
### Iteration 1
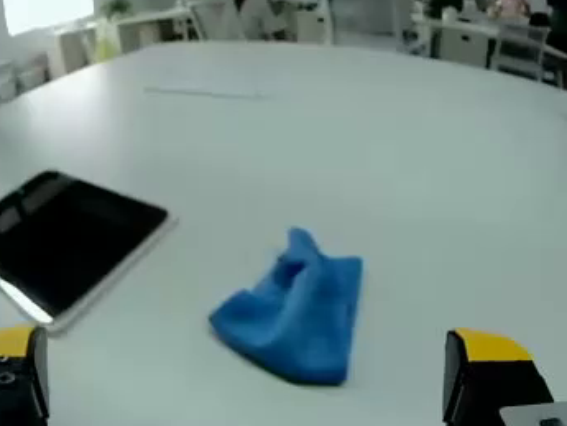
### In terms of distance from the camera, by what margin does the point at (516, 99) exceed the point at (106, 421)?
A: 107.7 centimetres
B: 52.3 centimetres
B

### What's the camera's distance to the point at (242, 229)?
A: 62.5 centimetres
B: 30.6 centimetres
B

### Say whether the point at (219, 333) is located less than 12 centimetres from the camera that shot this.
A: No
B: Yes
A


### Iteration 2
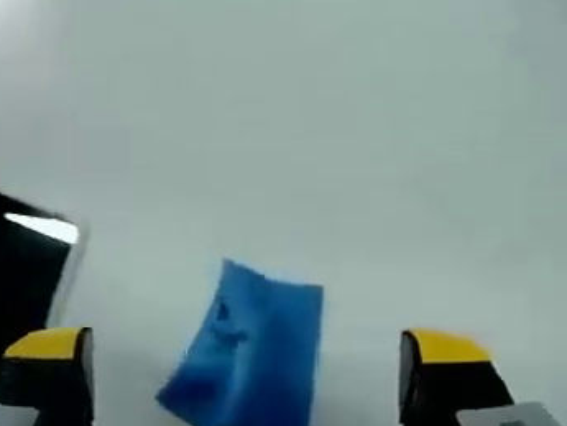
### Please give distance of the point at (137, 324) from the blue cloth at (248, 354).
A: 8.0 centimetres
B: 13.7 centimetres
A

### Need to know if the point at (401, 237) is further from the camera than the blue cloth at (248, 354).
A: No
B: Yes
B

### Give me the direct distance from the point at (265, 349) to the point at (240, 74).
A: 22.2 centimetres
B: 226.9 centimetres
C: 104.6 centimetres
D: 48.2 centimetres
A


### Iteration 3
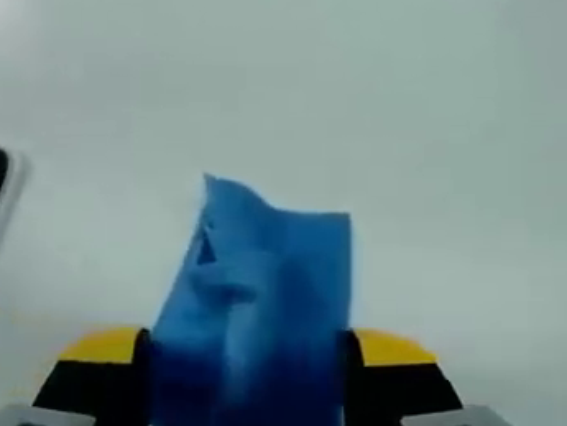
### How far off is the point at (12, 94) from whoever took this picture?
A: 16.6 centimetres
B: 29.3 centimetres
A


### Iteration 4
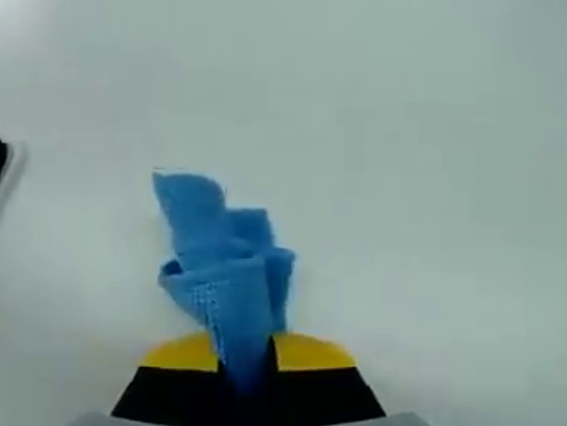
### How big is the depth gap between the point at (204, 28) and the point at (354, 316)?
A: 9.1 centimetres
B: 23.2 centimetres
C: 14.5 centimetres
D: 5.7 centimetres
D

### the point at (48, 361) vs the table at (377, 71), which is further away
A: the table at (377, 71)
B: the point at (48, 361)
A

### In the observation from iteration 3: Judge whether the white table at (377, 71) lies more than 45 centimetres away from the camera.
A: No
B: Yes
A

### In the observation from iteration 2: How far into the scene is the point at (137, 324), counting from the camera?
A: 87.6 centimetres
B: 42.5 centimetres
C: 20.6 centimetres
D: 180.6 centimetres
C

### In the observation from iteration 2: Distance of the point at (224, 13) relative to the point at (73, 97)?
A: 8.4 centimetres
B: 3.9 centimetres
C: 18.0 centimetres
C

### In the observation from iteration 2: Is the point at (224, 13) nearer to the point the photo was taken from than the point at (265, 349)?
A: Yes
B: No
B

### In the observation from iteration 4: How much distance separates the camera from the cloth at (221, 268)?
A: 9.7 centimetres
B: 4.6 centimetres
A

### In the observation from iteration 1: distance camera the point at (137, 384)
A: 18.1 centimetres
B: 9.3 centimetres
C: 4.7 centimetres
A

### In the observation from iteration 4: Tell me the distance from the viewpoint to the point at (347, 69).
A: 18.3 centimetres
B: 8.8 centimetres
A

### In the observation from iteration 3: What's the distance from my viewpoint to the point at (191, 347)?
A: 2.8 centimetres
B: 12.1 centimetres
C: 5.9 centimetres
B

